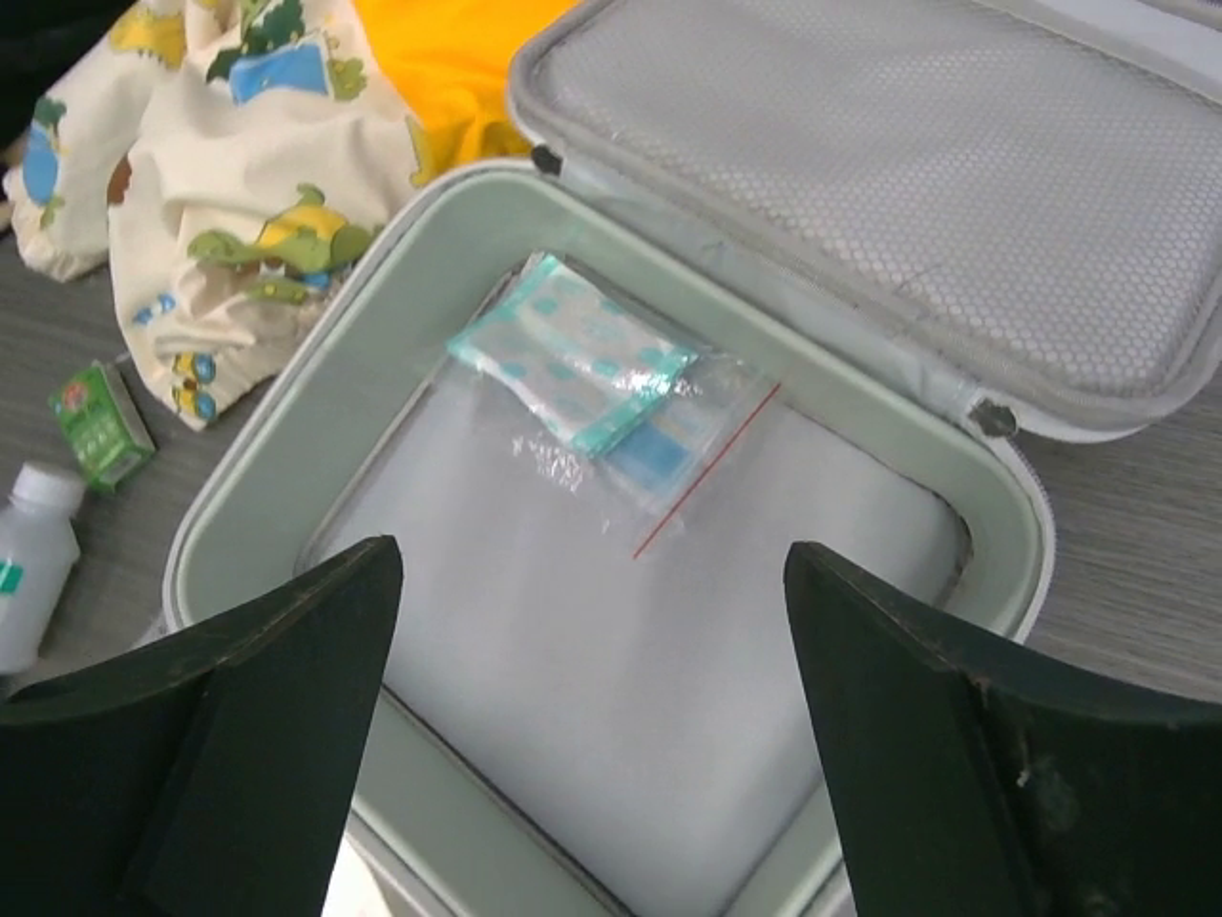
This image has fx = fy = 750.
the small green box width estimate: 4 centimeters.
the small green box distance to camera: 38 centimeters.
